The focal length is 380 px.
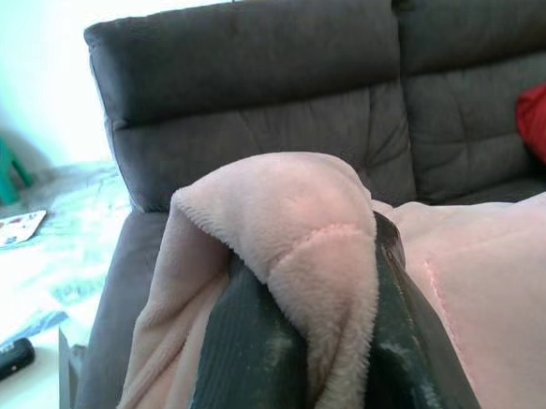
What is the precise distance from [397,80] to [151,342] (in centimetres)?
93.6

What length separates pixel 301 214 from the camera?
0.197 feet

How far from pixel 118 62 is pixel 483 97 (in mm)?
852

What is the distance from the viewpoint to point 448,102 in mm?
916

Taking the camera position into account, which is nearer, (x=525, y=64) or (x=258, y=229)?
(x=258, y=229)

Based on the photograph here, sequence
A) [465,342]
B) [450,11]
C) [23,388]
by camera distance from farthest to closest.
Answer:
[450,11], [23,388], [465,342]

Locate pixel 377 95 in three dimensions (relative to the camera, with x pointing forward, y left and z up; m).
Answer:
(0.896, -0.249, 0.258)

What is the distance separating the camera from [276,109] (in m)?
0.85

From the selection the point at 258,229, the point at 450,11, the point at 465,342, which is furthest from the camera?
the point at 450,11

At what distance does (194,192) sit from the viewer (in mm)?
85

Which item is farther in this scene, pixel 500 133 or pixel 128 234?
pixel 500 133

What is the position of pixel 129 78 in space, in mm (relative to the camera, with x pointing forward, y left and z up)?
(796, 296, 262)

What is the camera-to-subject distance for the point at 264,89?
831 millimetres

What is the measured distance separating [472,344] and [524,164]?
1.07 meters

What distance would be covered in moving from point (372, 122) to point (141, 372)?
863mm

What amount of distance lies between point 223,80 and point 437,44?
1.681 feet

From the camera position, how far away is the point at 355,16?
83.3 centimetres

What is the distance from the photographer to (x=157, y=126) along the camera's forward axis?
2.710ft

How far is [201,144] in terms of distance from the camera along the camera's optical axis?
82.3 cm

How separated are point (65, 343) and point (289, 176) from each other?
0.96 m

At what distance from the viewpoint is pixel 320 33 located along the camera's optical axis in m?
0.82

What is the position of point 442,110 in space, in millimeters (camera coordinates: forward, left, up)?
(916, -413, 228)

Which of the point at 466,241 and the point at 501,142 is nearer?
the point at 466,241
